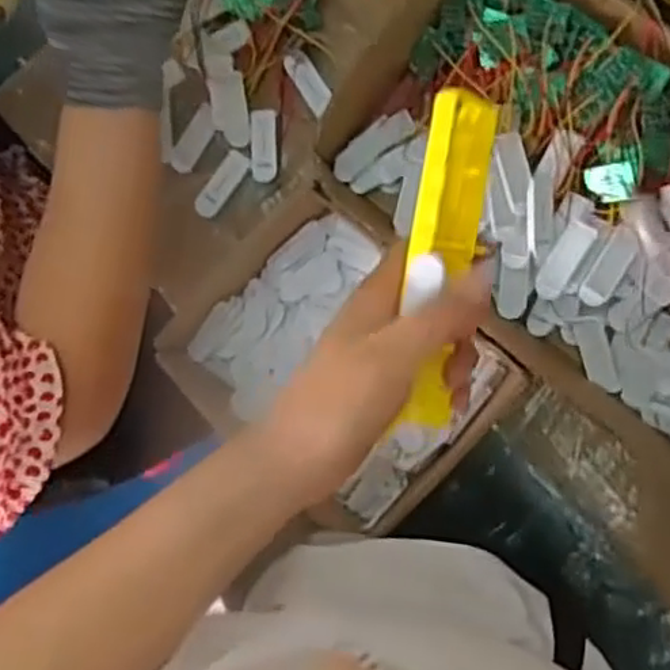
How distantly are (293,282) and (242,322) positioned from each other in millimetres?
48

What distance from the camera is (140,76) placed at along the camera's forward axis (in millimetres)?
506

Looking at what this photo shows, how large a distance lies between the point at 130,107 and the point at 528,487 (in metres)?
0.387

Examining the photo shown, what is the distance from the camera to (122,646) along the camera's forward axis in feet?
1.158

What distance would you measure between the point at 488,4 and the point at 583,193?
0.151 meters

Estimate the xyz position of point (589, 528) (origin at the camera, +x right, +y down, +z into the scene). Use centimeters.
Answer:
(18.8, 14.1, 60.0)

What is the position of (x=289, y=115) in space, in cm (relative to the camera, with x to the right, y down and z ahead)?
(-3.5, -17.2, 62.7)

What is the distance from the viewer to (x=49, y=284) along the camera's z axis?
20.08 inches

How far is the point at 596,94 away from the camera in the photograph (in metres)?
0.520

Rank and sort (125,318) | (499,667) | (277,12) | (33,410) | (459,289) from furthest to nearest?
1. (277,12)
2. (125,318)
3. (33,410)
4. (499,667)
5. (459,289)

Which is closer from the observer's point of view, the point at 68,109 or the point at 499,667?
the point at 499,667

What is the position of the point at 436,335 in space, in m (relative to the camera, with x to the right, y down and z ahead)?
(0.044, 0.000, 0.351)

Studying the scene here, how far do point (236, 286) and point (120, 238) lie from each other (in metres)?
0.109

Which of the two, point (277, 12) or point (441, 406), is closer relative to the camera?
point (441, 406)

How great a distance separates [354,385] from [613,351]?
28.2cm

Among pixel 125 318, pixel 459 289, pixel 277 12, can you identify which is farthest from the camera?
pixel 277 12

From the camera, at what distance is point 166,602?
358 mm

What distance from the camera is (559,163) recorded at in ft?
1.779

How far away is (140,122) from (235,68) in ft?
0.422

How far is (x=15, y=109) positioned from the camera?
69.9 cm

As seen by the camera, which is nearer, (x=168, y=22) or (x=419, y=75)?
(x=168, y=22)

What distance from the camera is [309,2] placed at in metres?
0.603

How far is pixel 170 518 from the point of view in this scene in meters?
0.365
